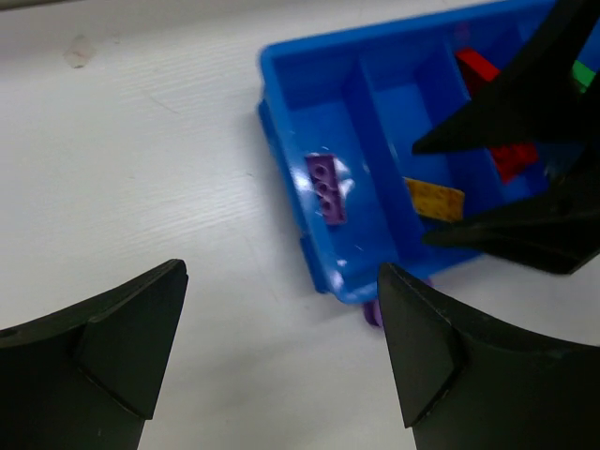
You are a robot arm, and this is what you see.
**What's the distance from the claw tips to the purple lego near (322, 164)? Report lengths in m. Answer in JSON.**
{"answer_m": 0.197}

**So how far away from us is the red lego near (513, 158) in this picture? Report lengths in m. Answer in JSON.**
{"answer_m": 0.335}

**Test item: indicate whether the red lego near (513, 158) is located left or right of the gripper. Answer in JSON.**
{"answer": "right"}

